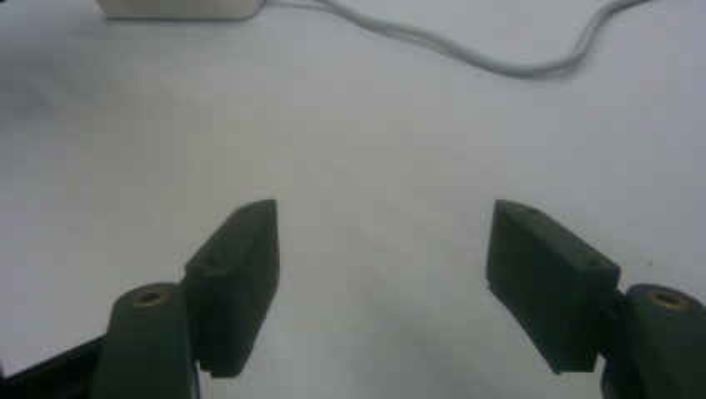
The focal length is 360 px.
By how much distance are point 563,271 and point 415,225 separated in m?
0.11

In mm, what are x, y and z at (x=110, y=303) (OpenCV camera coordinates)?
(-116, 50, 172)

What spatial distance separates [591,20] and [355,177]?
225 millimetres

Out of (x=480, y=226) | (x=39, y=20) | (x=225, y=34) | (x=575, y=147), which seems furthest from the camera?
(x=39, y=20)

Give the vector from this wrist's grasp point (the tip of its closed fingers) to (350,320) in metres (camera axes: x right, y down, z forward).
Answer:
(-0.010, 0.046, 0.046)

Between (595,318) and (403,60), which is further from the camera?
(403,60)

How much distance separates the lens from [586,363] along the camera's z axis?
7.2 cm

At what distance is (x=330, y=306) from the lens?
16.2 centimetres

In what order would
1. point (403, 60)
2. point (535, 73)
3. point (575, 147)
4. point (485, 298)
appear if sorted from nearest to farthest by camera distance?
point (485, 298), point (575, 147), point (535, 73), point (403, 60)

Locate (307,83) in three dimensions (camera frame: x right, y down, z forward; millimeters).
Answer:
(-33, -83, 261)

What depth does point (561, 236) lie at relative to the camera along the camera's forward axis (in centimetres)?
7.8

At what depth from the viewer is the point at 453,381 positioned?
0.460 feet

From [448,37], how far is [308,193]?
0.18 m

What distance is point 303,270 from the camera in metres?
0.17

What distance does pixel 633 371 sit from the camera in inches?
2.37

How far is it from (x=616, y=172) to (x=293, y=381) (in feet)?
0.63

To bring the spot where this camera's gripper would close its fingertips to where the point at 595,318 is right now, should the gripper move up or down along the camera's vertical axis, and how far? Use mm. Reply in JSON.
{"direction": "down", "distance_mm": 17}

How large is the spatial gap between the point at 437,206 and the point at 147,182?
0.17 metres

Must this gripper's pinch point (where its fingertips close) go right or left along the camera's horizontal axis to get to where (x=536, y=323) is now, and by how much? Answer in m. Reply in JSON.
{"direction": "right", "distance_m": 0.032}

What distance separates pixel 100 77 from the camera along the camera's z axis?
0.29m

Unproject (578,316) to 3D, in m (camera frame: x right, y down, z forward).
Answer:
(0.044, 0.023, 0.069)

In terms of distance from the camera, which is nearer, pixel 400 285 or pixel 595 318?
pixel 595 318

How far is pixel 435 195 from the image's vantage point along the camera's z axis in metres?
0.19

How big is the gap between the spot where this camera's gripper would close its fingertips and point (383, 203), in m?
0.08

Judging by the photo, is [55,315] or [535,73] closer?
[55,315]

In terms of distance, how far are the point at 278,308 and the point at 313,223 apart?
0.05m

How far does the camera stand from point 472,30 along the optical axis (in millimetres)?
283
